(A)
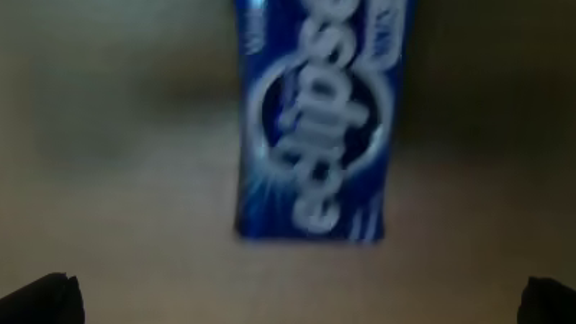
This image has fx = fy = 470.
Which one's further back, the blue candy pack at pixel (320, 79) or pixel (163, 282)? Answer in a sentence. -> Of the two, the blue candy pack at pixel (320, 79) and pixel (163, 282), the farther is pixel (163, 282).
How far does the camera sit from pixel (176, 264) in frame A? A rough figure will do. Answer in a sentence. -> Pixel (176, 264) in frame A has a depth from the camera of 0.15 m.
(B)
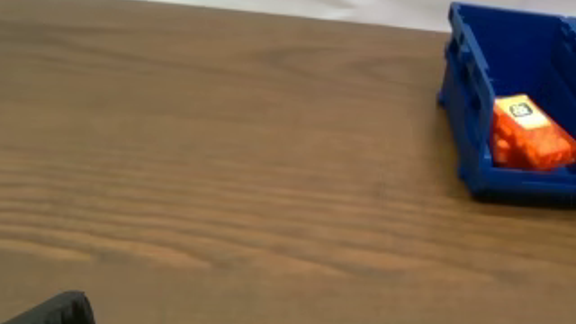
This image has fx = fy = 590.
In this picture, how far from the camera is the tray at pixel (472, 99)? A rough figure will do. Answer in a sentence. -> Judging by eye, the tray at pixel (472, 99) is 0.38 m from the camera.
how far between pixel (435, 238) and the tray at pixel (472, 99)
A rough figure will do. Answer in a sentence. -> The distance of pixel (435, 238) from the tray at pixel (472, 99) is about 0.10 m.
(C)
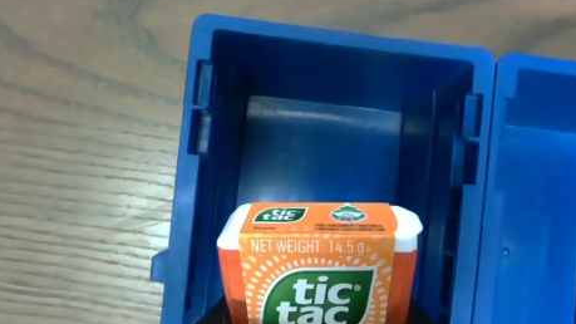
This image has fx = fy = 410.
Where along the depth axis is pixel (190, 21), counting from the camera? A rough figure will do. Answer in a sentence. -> The z-distance from the camera to pixel (190, 21) is 0.22 m.
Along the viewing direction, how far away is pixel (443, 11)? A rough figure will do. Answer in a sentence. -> From where the picture was taken, pixel (443, 11) is about 0.21 m away.
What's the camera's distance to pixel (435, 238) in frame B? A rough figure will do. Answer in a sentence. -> The distance between the camera and pixel (435, 238) in frame B comes out to 0.35 m.
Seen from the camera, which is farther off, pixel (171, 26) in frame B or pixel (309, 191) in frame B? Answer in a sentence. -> Checking pixel (171, 26) in frame B against pixel (309, 191) in frame B, the farther from the camera turns out to be pixel (171, 26) in frame B.
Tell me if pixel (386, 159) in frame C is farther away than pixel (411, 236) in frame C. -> Yes.
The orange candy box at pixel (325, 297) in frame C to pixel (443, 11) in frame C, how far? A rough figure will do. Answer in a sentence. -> From the orange candy box at pixel (325, 297) in frame C to pixel (443, 11) in frame C it is 0.19 m.
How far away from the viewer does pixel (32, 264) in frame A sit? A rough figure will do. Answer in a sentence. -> Pixel (32, 264) in frame A is at a depth of 0.15 m.
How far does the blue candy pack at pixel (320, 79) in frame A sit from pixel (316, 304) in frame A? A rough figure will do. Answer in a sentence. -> Between pixel (316, 304) in frame A and the blue candy pack at pixel (320, 79) in frame A, the distance is 0.09 m.
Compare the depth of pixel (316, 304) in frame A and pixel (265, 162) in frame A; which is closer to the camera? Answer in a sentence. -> Between pixel (316, 304) in frame A and pixel (265, 162) in frame A, the lens is nearest to pixel (265, 162) in frame A.
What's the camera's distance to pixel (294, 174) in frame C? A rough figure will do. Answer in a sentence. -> The camera is separated from pixel (294, 174) in frame C by 0.20 m.
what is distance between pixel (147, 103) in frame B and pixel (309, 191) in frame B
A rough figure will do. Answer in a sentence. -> The segment joining pixel (147, 103) in frame B and pixel (309, 191) in frame B has a length of 0.15 m.
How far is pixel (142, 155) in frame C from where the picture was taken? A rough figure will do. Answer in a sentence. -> The estimated depth of pixel (142, 155) in frame C from the camera is 0.21 m.
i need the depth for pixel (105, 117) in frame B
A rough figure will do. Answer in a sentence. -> Pixel (105, 117) in frame B appears at a camera distance of 0.44 m.
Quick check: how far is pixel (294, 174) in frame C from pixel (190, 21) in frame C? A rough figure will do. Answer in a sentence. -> The direct distance between pixel (294, 174) in frame C and pixel (190, 21) in frame C works out to 0.10 m.
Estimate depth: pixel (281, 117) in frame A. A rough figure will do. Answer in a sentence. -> The range from the camera to pixel (281, 117) in frame A is 0.10 m.
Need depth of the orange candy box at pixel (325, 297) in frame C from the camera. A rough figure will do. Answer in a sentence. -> The distance from the camera to the orange candy box at pixel (325, 297) in frame C is 0.07 m.
